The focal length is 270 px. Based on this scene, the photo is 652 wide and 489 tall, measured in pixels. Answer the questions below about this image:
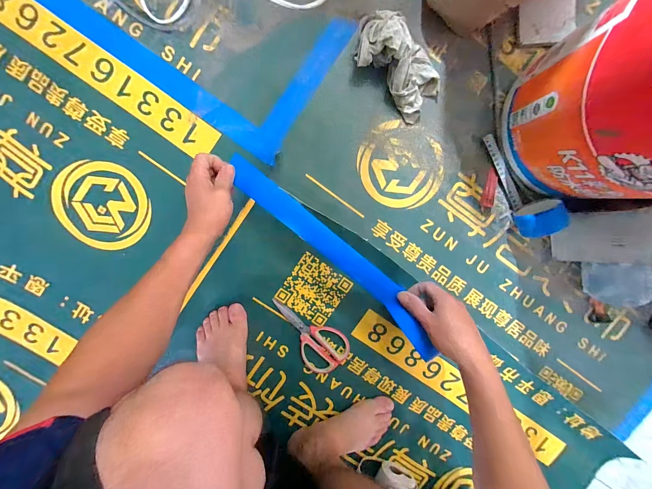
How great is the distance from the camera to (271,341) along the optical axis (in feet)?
1.84

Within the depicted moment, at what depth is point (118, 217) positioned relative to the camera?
515mm

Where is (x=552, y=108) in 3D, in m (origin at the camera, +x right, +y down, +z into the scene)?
(0.331, -0.199, 0.402)

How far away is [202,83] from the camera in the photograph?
1.625ft

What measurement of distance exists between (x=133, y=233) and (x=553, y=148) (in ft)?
2.42

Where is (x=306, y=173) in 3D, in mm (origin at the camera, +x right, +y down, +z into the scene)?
(-37, -134, 513)

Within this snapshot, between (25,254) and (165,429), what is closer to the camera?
(165,429)

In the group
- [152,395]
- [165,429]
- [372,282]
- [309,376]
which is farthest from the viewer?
[309,376]

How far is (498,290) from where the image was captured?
1.876 feet

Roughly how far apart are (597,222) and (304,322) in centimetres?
56.9

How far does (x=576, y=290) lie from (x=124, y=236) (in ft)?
2.99

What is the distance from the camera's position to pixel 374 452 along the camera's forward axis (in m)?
0.60

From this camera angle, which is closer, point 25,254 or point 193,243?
point 193,243

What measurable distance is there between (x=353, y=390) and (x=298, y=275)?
0.911 ft

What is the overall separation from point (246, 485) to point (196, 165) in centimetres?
37.7

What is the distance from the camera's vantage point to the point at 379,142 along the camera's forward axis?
1.696 ft

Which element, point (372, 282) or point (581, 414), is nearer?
point (372, 282)

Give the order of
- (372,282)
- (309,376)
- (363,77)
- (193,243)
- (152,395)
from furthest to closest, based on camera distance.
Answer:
(309,376) → (363,77) → (372,282) → (193,243) → (152,395)

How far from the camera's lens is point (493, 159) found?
0.53 metres

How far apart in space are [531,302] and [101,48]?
941mm

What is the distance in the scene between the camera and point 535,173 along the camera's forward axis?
480mm

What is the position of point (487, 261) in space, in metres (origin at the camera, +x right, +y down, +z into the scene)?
(0.329, 0.035, 0.559)

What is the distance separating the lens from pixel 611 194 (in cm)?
41.1
